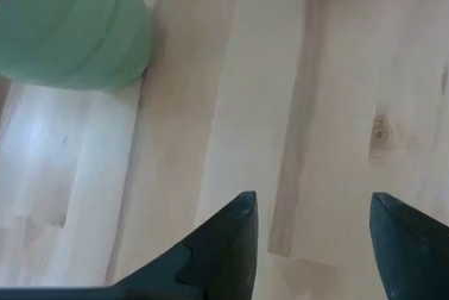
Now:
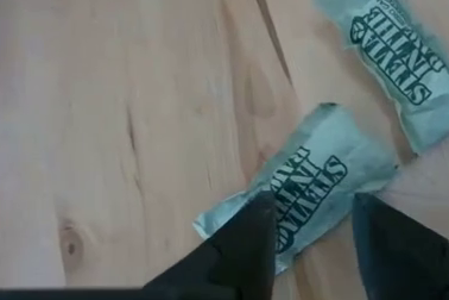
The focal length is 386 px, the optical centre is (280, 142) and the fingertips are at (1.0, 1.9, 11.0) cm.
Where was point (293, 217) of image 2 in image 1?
out of view
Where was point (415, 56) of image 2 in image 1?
out of view
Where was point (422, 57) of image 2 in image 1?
out of view
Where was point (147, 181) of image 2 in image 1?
[447, 113]
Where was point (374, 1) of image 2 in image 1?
out of view
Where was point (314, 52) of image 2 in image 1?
out of view
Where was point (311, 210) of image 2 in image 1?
out of view
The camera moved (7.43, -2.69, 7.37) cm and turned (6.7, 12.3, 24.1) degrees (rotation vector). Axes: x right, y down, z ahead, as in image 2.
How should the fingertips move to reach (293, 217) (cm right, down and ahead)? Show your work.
In image 1: out of view, so can't triangulate
Estimated depth ≈ 10.5 cm
Right of the camera = (x - centre x) * depth / focal length = (293 - 280) * 10.5 / 386 = 0.4 cm
Down from the camera = (y - centre y) * depth / focal length = (217 - 142) * 10.5 / 386 = 2.0 cm
Offset = (right, down, depth) - fingertips = (0.4, 2.0, 10.5) - (1.0, 1.9, 11.0) = (-0.6, 0.1, -0.5) cm
Between the fingers? yes
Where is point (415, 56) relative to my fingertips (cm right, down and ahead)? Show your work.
In image 1: out of view, so can't triangulate
Estimated depth ≈ 10.9 cm
Right of the camera = (x - centre x) * depth / focal length = (415 - 280) * 10.9 / 386 = 3.8 cm
Down from the camera = (y - centre y) * depth / focal length = (56 - 142) * 10.9 / 386 = -2.4 cm
Offset = (right, down, depth) - fingertips = (3.8, -2.4, 10.9) - (1.0, 1.9, 11.0) = (2.8, -4.3, -0.1) cm
Between the fingers? no
